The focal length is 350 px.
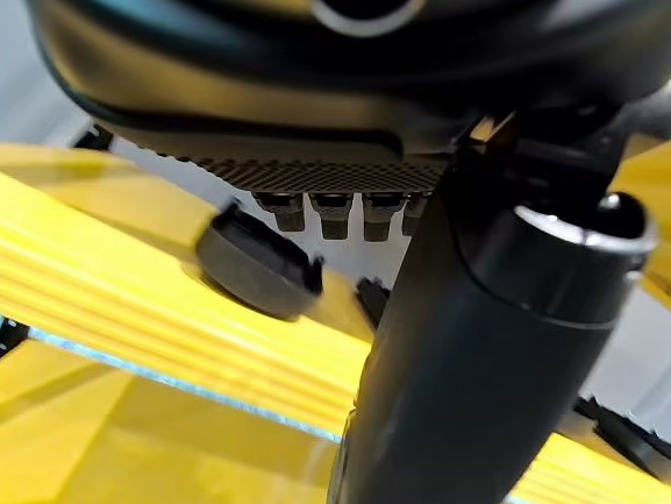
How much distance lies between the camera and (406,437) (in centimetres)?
7.5

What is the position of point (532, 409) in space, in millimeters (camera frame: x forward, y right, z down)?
(64, 38, 30)

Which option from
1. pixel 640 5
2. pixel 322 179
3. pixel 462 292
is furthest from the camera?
pixel 322 179

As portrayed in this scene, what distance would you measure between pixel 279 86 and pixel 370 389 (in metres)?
0.066

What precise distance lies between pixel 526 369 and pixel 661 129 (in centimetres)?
4.5

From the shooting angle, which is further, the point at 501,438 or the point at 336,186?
the point at 336,186

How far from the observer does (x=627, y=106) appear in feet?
0.169

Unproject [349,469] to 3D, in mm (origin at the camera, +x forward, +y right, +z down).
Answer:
(91, 4, 57)

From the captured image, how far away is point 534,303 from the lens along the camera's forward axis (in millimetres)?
57

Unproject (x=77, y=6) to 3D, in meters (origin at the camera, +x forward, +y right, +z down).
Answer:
(0.046, -0.032, -0.030)

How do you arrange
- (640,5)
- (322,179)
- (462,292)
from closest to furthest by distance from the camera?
(640,5) < (462,292) < (322,179)

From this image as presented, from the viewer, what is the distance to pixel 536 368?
0.061m

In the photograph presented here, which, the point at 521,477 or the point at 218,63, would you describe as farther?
the point at 521,477

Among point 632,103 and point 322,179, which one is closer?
point 632,103

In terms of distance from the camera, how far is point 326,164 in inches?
2.87

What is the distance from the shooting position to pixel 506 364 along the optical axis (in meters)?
0.062

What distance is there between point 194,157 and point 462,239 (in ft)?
0.173

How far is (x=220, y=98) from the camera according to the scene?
0.176 ft

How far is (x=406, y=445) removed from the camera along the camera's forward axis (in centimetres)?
7.6

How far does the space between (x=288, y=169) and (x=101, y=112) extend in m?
0.033

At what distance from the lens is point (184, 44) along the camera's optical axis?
0.156 feet

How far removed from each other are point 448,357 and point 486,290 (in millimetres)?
16
